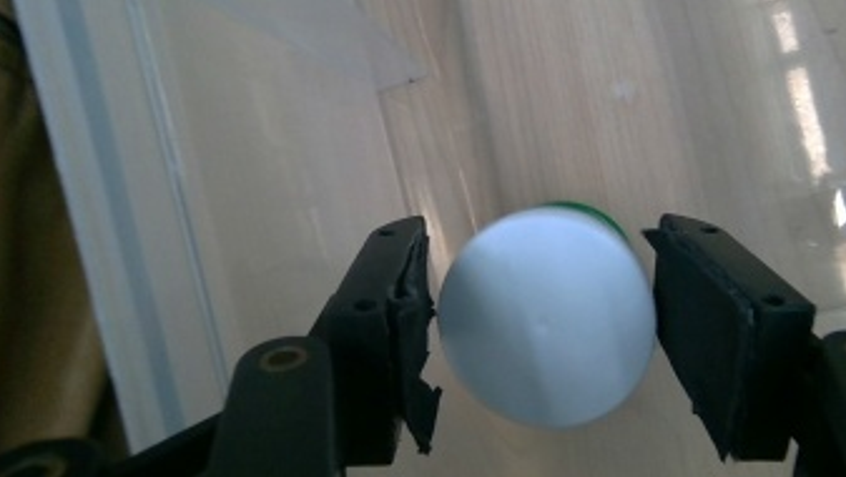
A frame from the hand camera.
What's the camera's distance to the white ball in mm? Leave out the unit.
81
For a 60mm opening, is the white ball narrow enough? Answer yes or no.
yes
